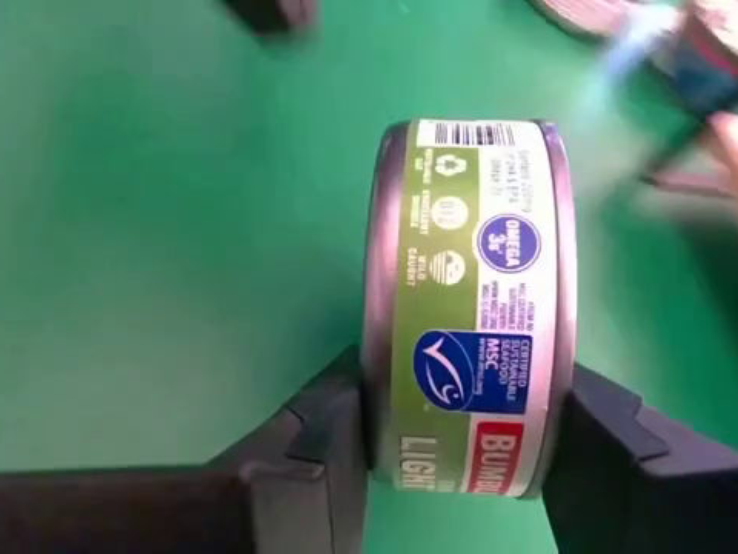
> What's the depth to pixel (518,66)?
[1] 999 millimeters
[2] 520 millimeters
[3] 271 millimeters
[3] 271 millimeters
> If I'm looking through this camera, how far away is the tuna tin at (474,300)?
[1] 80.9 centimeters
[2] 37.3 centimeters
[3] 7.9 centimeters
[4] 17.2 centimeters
[3] 7.9 centimeters
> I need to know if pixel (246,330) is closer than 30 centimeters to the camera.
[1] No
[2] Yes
[2] Yes
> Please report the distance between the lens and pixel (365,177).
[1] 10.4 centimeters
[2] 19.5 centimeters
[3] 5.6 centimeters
[2] 19.5 centimeters
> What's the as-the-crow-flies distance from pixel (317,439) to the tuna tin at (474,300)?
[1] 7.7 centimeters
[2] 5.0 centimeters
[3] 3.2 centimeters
[3] 3.2 centimeters
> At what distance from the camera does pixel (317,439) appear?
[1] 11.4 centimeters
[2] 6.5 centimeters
[2] 6.5 centimeters
